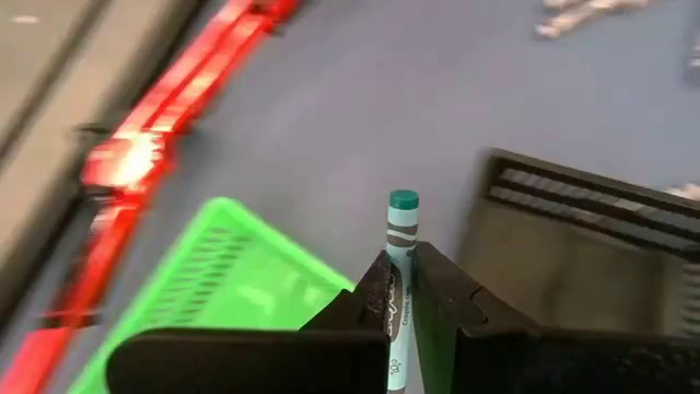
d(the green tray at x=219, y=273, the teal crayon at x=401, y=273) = 0.183 m
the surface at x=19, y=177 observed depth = 0.304 m
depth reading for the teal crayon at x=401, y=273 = 0.090 m
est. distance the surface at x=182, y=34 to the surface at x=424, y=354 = 0.324 m
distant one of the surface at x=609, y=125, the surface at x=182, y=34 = the surface at x=182, y=34
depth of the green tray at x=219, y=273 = 0.238 m
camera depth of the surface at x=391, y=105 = 0.267 m
